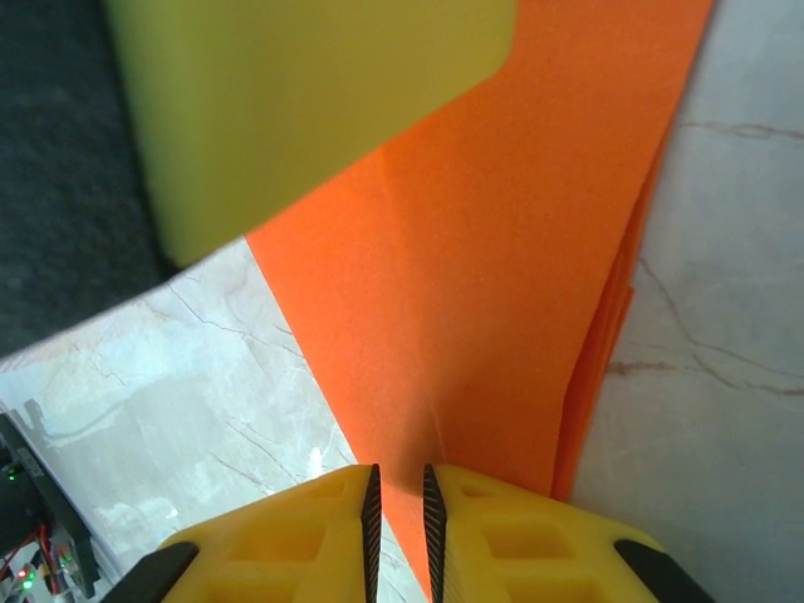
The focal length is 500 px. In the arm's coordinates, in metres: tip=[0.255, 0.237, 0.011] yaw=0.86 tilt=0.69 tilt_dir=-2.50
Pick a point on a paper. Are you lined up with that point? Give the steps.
Paper: pixel (503, 250)
Where the gripper would land if it went straight down: (416, 479)
Error right in the picture ≈ 0.017 m
Error up in the picture ≈ 0.048 m
Picture right, in the arm's axes = (cos(yaw), sin(yaw)) = (cos(0.86), sin(0.86)) = (0.652, 0.758)
Picture up, in the arm's axes = (-sin(yaw), cos(yaw)) = (-0.758, 0.652)
Move = error right * picture right + error up * picture up = 0.017 * (0.652, 0.758) + 0.048 * (-0.758, 0.652) = (-0.025, 0.044) m
Target = tip + move = (0.255, 0.237) + (-0.025, 0.044) = (0.230, 0.281) m
Distance to move = sqrt((-0.025)^2 + 0.044^2) = 0.051 m
Lined up (within 0.02 m)? 0.051 >= 0.02, so no
